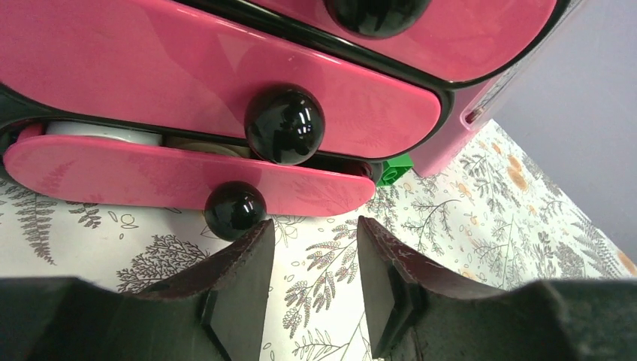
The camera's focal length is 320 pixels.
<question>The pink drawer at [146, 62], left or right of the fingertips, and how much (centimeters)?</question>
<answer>It comes to 5.2 cm left.</answer>
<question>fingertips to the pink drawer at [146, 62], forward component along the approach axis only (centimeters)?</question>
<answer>Looks like 1.3 cm.</answer>
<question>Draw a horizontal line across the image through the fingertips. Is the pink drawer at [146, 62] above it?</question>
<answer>Yes.</answer>
